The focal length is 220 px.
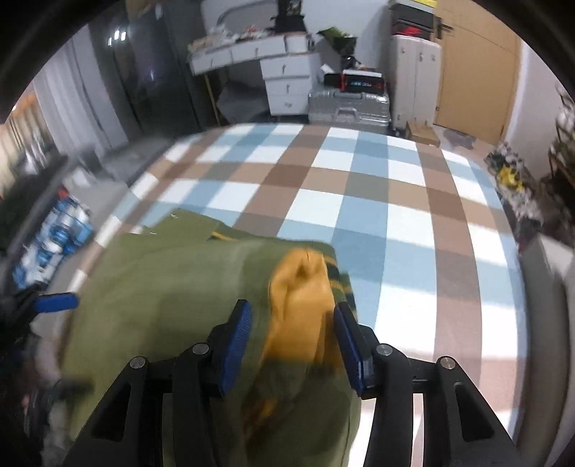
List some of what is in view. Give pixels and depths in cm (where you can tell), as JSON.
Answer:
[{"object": "suitcase", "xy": [349, 107], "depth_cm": 96.4}, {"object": "door", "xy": [478, 68]}, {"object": "checked cloth", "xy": [377, 186], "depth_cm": 27.5}, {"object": "jacket", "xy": [173, 287]}, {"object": "cabinet", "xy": [413, 75], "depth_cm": 80.9}]

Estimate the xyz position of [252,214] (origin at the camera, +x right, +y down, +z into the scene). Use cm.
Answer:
(-5.1, -3.9, 26.4)

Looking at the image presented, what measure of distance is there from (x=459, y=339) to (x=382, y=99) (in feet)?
3.731

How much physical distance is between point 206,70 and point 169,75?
0.419m

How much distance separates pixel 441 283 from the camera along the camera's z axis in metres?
0.190

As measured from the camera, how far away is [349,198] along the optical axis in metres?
0.266

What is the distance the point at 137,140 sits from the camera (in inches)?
76.14

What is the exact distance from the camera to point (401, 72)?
82.4 centimetres

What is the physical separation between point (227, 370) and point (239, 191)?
0.864ft

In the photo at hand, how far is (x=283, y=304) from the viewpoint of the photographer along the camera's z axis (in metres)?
0.123

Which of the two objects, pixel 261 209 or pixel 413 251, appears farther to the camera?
pixel 261 209

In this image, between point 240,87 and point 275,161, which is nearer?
point 275,161

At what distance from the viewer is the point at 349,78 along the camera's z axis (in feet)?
2.840

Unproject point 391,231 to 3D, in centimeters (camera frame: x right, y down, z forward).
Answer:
(10.8, -1.8, 23.1)

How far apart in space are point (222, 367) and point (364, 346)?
0.054m

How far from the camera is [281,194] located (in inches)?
11.10

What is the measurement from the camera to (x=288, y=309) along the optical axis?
0.122 m

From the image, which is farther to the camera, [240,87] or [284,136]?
[240,87]
